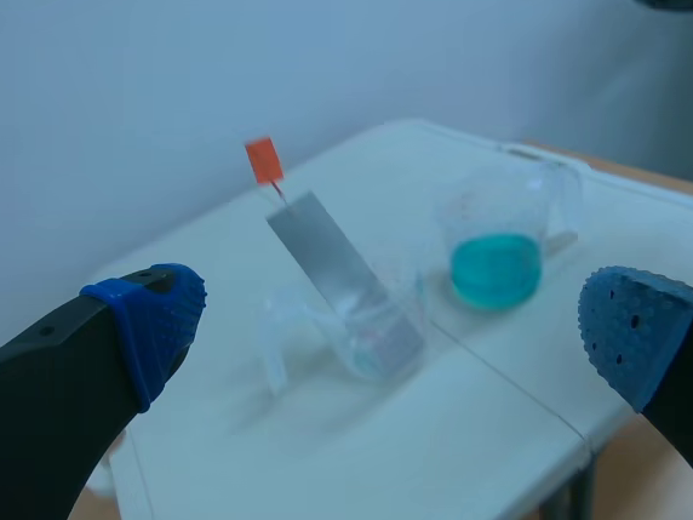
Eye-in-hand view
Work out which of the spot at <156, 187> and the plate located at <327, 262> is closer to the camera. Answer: The plate located at <327, 262>.
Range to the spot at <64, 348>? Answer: 74 millimetres.
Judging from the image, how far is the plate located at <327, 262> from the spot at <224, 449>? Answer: 159 millimetres.
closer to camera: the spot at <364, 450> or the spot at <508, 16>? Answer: The spot at <364, 450>.
